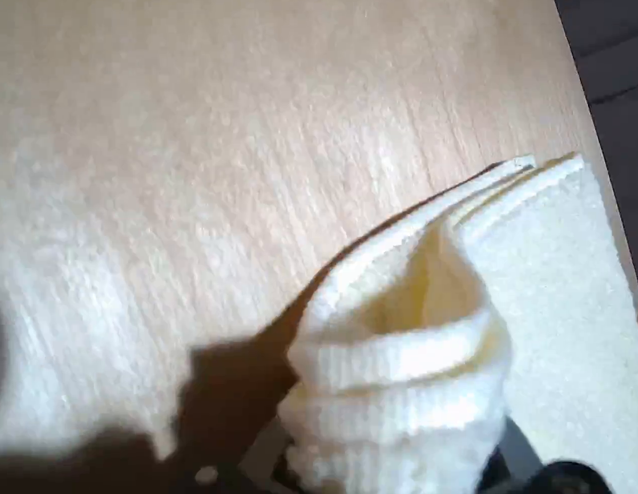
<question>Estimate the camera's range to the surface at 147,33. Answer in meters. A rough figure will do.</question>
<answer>0.10 m</answer>
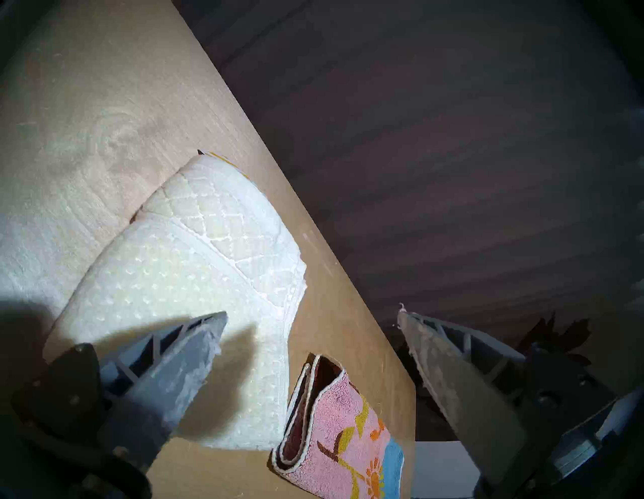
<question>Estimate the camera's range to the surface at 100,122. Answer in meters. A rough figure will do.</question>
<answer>0.15 m</answer>
